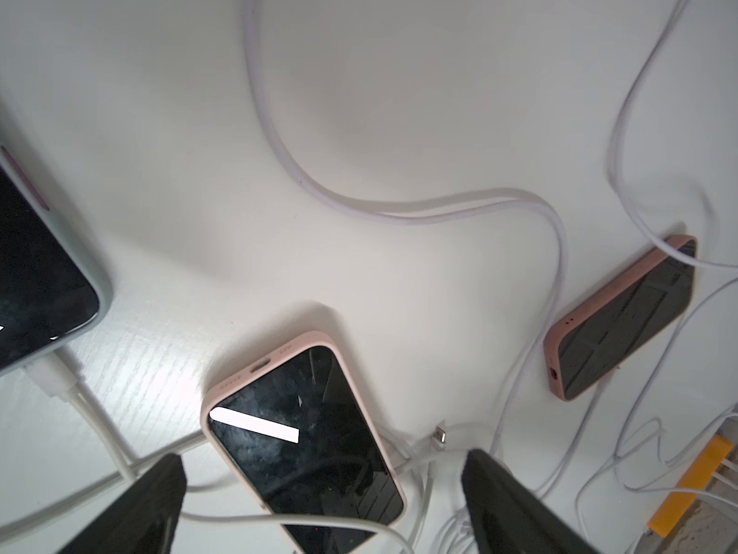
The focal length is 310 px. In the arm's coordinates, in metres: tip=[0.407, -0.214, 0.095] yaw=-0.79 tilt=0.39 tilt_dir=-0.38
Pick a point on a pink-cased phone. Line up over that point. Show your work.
Pink-cased phone: at (311, 339)
Spot straight below the gripper: (274, 337)
Gap right in the image ≈ 0.017 m
Gap up in the image ≈ 0.000 m
Image right, in the arm's axes = (cos(yaw), sin(yaw)) = (cos(-0.79), sin(-0.79)) = (0.704, -0.710)
Image up, in the arm's axes = (-sin(yaw), cos(yaw)) = (0.710, 0.704)
Move = gap right · image right + gap up · image up = 0.017 · (0.704, -0.710) + 0.000 · (0.710, 0.704) = (0.012, -0.012) m
Target = tip + move = (0.407, -0.214) + (0.012, -0.012) = (0.419, -0.226) m
Length of the move = √(0.012² + (-0.012)²) = 0.017 m
Lined up before the move (within 0.02 m)? 0.017 < 0.02, so yes
